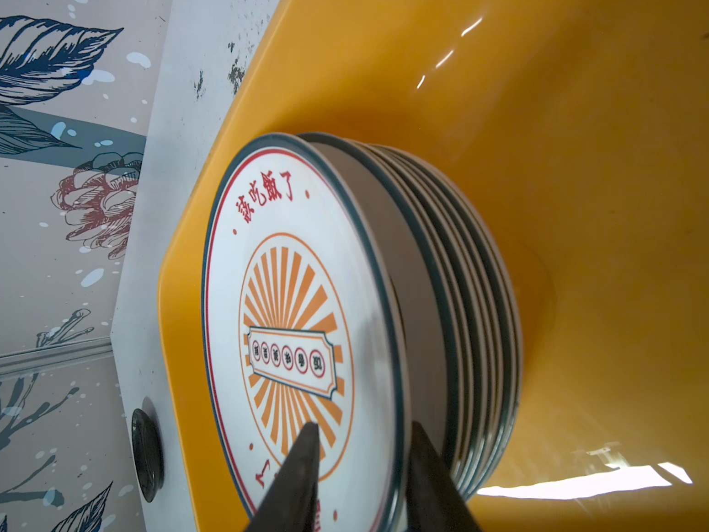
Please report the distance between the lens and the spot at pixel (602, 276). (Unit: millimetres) 109mm.
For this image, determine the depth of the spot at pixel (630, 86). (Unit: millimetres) 100mm.
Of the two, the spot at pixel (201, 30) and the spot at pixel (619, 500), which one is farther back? The spot at pixel (201, 30).
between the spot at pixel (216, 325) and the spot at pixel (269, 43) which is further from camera The spot at pixel (216, 325).
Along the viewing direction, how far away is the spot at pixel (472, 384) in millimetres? 92mm.
